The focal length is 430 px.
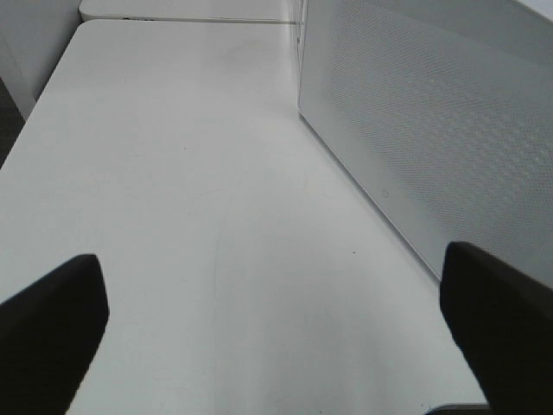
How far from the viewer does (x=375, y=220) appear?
0.446 metres

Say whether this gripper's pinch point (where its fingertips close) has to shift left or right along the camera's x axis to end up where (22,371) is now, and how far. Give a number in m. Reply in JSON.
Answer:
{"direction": "left", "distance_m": 0.049}

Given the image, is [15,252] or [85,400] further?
[15,252]

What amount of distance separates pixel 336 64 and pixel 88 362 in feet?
1.230

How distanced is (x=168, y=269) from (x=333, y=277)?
156 millimetres

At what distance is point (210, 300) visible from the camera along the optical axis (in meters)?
0.382

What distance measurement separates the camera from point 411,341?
36.3 cm

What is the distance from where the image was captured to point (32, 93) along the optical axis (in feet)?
1.855

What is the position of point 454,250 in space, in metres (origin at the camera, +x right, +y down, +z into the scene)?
(0.048, 0.017, 0.115)

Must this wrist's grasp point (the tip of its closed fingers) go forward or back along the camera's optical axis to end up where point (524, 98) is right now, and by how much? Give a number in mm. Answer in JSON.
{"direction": "forward", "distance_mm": 134}

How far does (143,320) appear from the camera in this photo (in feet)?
1.208

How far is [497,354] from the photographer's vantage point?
0.098m

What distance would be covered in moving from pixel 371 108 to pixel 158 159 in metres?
0.249

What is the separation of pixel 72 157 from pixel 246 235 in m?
0.230

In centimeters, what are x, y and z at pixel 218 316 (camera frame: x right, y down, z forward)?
(-4.9, 11.1, 37.2)

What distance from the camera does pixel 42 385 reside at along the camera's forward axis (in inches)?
3.58

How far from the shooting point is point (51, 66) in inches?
24.19

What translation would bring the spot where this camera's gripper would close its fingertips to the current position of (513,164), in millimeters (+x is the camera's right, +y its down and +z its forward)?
(154, -47, 156)

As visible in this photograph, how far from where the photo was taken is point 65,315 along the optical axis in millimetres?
100

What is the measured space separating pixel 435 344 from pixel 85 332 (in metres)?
0.326

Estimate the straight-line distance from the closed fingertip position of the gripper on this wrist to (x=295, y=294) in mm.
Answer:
276

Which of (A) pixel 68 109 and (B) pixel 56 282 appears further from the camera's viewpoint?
(A) pixel 68 109

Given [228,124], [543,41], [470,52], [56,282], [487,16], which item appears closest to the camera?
[56,282]

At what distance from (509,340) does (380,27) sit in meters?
0.308

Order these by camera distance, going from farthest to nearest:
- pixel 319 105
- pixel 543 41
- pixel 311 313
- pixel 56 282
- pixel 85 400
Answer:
1. pixel 319 105
2. pixel 311 313
3. pixel 85 400
4. pixel 543 41
5. pixel 56 282

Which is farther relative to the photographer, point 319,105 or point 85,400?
point 319,105

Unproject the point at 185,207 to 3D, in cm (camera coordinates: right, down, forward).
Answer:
(-9.4, 2.0, 45.0)
